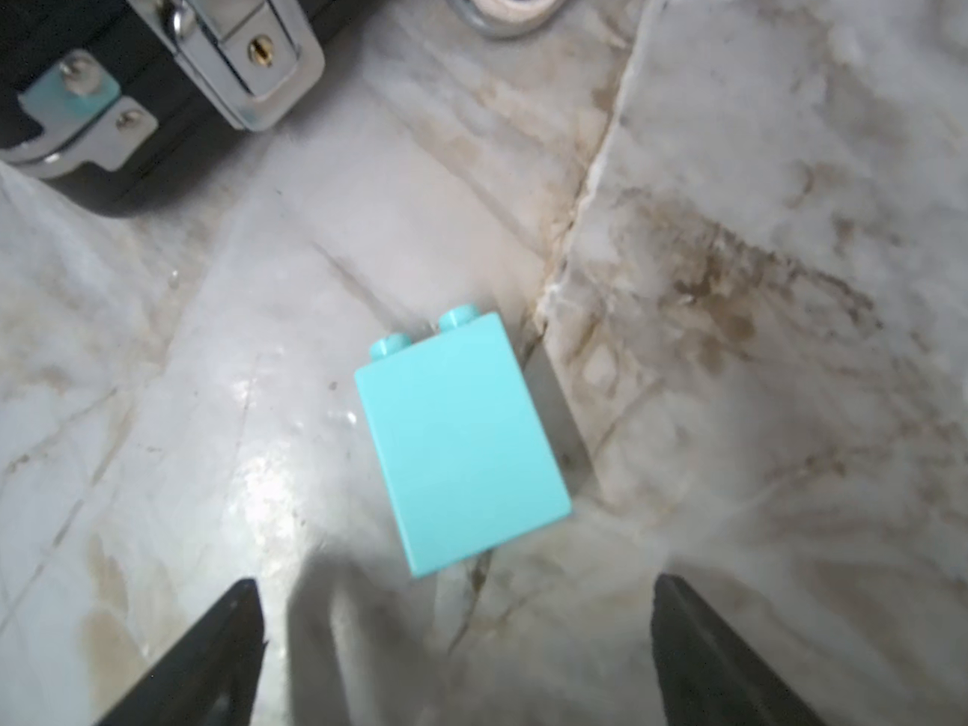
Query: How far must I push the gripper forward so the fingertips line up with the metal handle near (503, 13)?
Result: Approximately 3 in.
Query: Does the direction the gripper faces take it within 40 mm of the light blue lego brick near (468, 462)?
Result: Yes.
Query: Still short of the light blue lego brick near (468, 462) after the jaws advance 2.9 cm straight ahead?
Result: No.
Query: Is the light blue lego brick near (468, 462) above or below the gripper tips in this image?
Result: Above.
